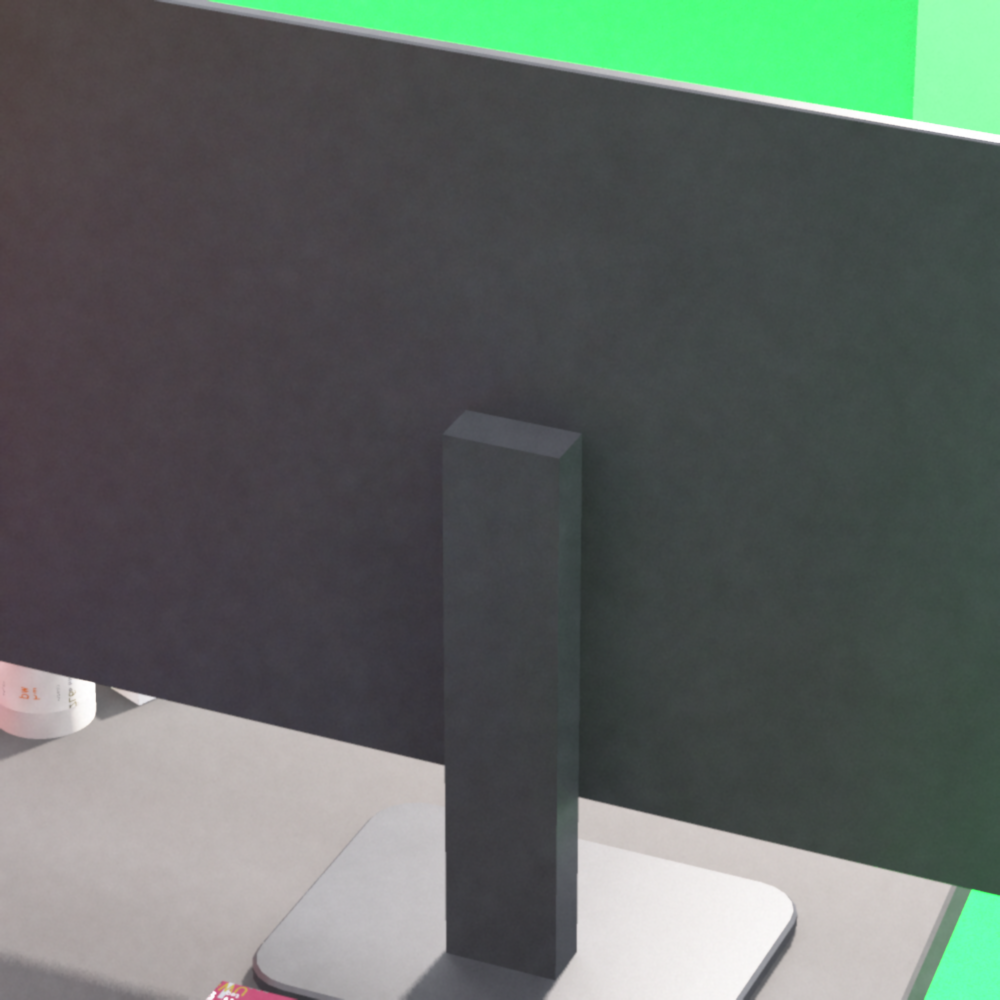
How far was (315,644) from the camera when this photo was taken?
6.603 ft

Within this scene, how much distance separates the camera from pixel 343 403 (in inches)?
76.61

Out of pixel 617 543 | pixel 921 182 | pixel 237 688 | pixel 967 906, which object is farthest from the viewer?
pixel 967 906

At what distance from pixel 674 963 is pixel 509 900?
0.085m

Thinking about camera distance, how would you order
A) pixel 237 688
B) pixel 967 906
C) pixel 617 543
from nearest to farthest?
pixel 617 543
pixel 237 688
pixel 967 906

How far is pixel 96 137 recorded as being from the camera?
76.25 inches

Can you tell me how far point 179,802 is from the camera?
85.01 inches

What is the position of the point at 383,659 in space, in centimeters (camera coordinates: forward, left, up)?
(200.0, 5.3, -7.3)

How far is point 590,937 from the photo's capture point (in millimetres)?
2038

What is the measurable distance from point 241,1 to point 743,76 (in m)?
0.574

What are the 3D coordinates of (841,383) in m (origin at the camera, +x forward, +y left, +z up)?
(1.836, -0.143, 0.049)

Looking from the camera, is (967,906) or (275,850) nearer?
(275,850)

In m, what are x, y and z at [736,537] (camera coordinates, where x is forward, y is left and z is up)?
(1.892, -0.102, -0.016)

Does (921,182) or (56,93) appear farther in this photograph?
(56,93)

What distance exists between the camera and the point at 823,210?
5.916 feet

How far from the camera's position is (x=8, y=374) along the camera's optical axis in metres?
2.016

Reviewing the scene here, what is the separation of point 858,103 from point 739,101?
9.053 feet

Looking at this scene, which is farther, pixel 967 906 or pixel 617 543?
pixel 967 906

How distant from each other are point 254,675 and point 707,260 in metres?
0.336

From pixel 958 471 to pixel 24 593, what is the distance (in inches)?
18.98

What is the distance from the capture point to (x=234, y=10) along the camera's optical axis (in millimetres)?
1879

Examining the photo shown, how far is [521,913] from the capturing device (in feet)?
6.557

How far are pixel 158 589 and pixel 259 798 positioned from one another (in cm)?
16.9
